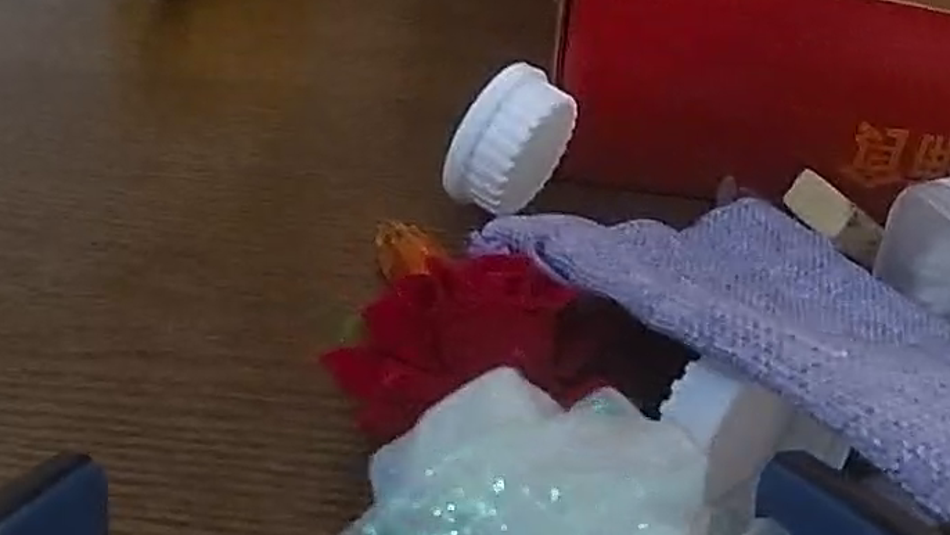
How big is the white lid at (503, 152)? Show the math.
True size ≈ 4.0 cm
Opposite edges: (476, 208), (544, 72)
Size in the image = √((544 − 476)² + (208 − 72)²) = 152 px
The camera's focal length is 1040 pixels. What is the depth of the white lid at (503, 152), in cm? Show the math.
Distance = focal length × true size ÷ size in the image = 1040 × 4.0 ÷ 152 = 27.4 cm
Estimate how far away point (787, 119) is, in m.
0.280
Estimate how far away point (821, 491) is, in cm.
11.6
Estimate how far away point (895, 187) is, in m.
0.286
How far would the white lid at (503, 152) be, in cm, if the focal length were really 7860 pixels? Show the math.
Distance = focal length × true size ÷ size in the image = 7860 × 4.0 ÷ 152 = 206.8 cm
